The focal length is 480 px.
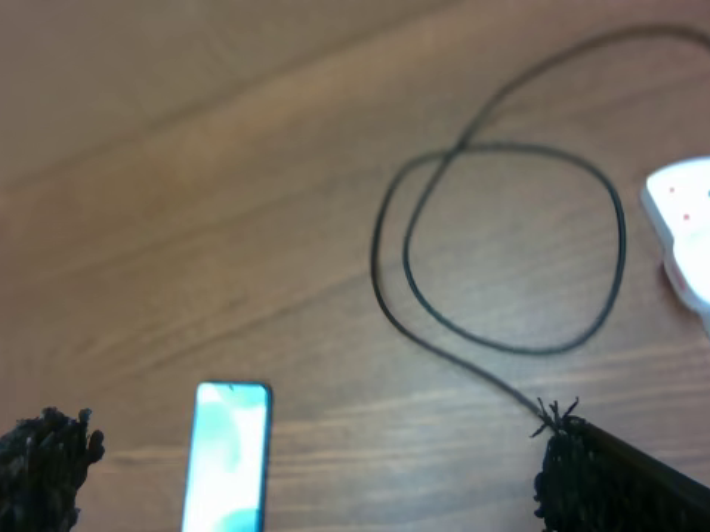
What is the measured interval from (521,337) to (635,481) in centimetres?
32.3

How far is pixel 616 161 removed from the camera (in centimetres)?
40.3

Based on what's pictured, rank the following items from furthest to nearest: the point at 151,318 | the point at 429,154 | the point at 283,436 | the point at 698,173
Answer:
1. the point at 151,318
2. the point at 429,154
3. the point at 283,436
4. the point at 698,173

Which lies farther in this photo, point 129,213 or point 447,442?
point 129,213

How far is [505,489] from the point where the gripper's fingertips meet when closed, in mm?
314

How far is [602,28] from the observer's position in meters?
0.44

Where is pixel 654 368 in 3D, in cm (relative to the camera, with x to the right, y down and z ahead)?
(21.1, 7.3, 35.3)

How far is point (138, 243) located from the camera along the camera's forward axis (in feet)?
1.72

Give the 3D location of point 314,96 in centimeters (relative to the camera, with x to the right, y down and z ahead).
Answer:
(-4.4, -18.1, 51.1)

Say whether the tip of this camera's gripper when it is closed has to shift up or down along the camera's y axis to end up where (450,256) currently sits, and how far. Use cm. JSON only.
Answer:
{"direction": "up", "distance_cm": 4.3}

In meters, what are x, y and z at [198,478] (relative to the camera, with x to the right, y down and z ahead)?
(-0.138, 0.188, 0.414)

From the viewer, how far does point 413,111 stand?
0.47 meters

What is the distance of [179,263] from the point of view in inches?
19.61

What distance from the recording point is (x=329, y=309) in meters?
0.44

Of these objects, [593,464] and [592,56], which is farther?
[592,56]

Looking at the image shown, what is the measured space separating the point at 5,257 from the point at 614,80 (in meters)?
0.70

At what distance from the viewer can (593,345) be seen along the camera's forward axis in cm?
36.8

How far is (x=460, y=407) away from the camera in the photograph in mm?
381

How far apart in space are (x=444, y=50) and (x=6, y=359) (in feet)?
1.95

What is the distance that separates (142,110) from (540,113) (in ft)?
1.41

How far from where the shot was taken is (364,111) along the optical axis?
48.6 centimetres

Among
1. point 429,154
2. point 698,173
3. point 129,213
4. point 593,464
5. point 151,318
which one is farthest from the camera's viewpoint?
point 129,213

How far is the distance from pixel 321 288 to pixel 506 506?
225 mm

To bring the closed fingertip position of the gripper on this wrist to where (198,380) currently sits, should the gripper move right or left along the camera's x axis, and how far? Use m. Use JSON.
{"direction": "left", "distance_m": 0.143}

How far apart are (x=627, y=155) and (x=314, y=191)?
10.69 inches

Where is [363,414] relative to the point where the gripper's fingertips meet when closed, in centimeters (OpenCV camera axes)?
(1.3, 8.9, 30.6)

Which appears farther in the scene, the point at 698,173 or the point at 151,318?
the point at 151,318
